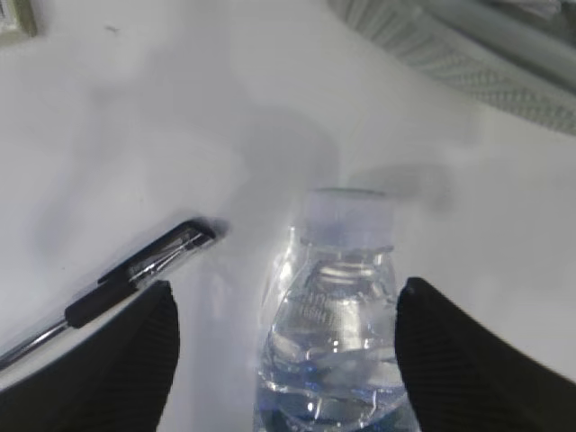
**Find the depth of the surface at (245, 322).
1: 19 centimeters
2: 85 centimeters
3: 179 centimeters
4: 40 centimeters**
1

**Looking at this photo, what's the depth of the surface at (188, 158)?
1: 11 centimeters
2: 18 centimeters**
2

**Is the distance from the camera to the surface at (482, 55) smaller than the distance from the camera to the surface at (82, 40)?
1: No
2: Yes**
2

